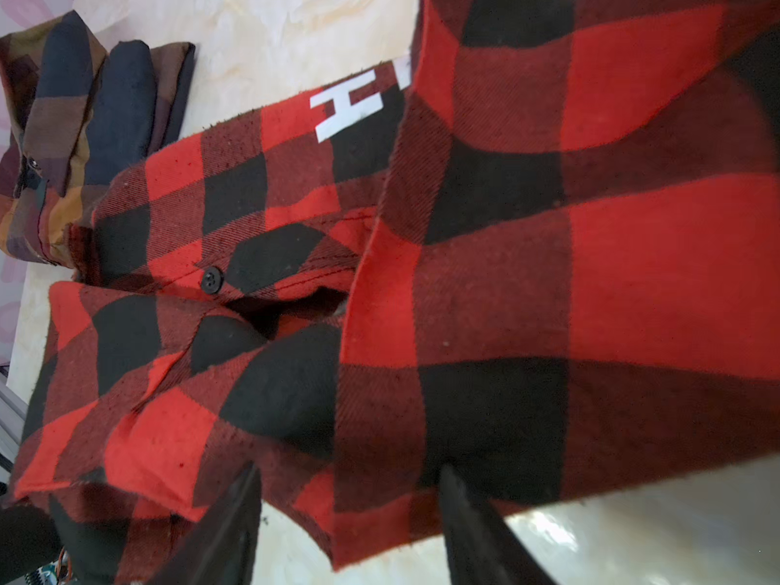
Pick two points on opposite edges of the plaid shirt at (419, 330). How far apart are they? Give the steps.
Real size ≈ 17.6 cm
Endpoints: (402, 63), (433, 534)
Size in pixels = √((433 - 402)² + (534 - 63)²) = 472 px
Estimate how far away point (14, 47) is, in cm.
34.0
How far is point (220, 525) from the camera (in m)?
0.070
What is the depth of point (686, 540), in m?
0.114
